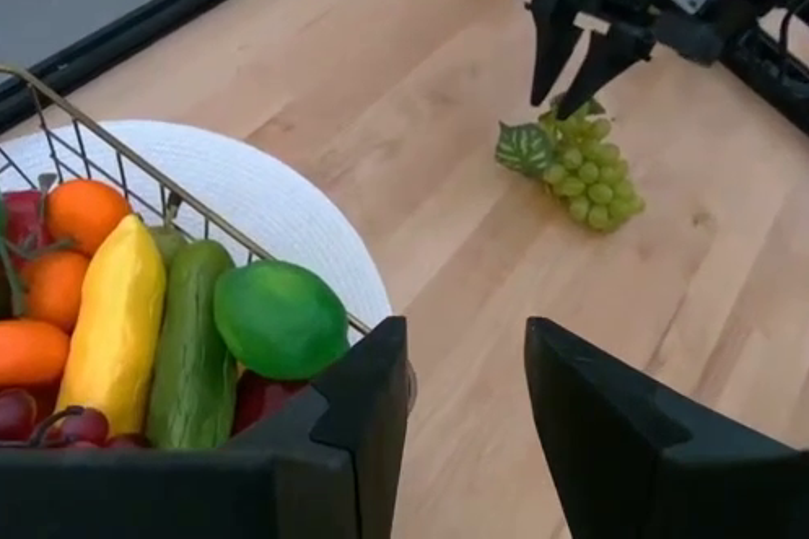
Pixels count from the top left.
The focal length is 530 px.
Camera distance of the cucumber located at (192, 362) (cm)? ~24.3 centimetres
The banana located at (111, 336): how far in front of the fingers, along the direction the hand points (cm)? ~11.4 centimetres
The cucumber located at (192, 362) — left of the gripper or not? yes
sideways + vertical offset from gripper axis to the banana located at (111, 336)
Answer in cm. left 14.9 centimetres; down 6.3 centimetres
